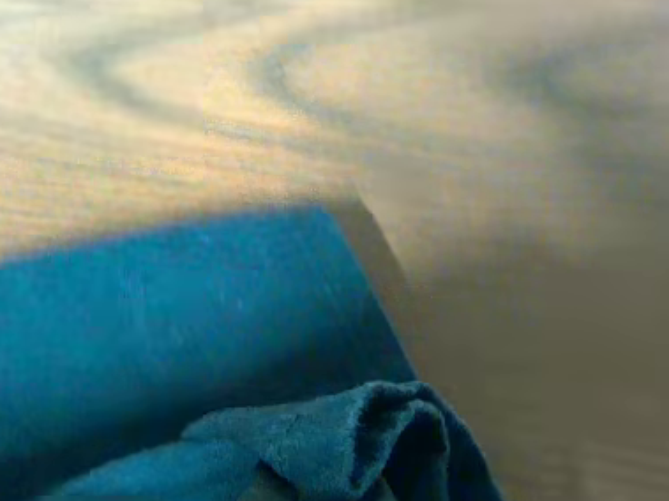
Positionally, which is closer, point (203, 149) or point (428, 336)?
point (428, 336)

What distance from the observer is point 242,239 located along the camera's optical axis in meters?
0.22

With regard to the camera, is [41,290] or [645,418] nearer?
[645,418]

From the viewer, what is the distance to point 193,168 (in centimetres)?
23.6

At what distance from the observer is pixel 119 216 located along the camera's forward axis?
23.3cm

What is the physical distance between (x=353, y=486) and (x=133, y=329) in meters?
0.16

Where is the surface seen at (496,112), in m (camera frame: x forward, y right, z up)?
(0.226, 0.063, 0.054)

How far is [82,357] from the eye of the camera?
0.21m

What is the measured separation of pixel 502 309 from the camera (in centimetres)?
19.8

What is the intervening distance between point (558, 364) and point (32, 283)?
0.20 metres

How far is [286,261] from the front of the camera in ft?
0.70

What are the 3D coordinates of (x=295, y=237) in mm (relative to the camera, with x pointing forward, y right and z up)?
(217, -15, 5)

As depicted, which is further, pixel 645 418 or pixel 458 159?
pixel 458 159

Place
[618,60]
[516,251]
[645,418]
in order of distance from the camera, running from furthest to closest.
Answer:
[618,60] > [516,251] > [645,418]

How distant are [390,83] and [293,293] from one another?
97 millimetres

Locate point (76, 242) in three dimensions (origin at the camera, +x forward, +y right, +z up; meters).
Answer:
(0.230, -0.106, 0.003)

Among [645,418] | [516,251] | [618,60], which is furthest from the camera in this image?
[618,60]

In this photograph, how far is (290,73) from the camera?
24.7 centimetres

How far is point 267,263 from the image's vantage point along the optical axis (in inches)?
8.44

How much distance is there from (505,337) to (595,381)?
0.099 ft

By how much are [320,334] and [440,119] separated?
3.83 inches

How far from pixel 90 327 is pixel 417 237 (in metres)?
0.13

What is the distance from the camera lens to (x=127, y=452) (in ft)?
0.66
